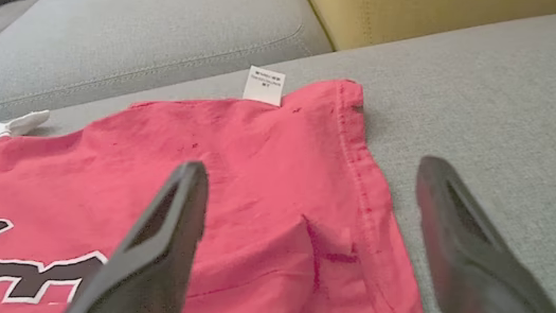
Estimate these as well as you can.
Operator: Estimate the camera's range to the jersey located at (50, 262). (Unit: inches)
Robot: 10.8 inches.
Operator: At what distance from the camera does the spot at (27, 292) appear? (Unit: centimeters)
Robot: 25.8 centimeters.
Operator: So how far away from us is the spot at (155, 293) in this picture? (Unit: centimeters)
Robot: 8.2 centimeters.
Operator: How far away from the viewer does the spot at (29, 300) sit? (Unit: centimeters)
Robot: 25.3 centimeters.
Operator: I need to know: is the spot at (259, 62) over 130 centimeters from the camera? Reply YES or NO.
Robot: NO.
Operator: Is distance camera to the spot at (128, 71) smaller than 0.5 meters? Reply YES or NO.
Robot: NO.
